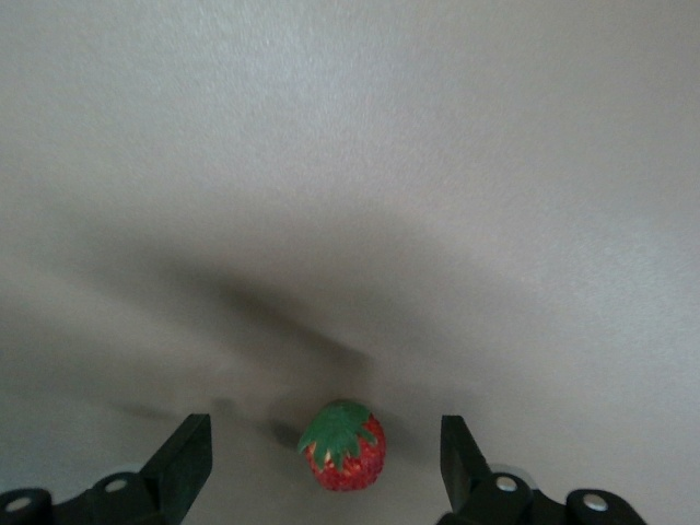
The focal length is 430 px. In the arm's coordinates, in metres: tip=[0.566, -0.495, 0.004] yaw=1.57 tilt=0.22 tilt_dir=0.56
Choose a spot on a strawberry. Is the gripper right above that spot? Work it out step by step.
Strawberry: at (343, 443)
Spot straight below the gripper: (326, 427)
Error right in the picture ≈ 0.006 m
Error up in the picture ≈ 0.002 m
Picture right, in the arm's axes = (cos(yaw), sin(yaw)) = (cos(1.57), sin(1.57)) = (0.001, 1.000)
Picture up, in the arm's axes = (-sin(yaw), cos(yaw)) = (-1.000, 0.001)
Move = error right × picture right + error up × picture up = 0.006 × (0.001, 1.000) + 0.002 × (-1.000, 0.001) = (-0.002, 0.006) m
New position = tip + move = (0.566, -0.495) + (-0.002, 0.006) = (0.564, -0.489) m
Distance to move = √((-0.002)² + 0.006²) = 0.006 m
Lined up (within 0.02 m)? 0.006 < 0.02, so yes
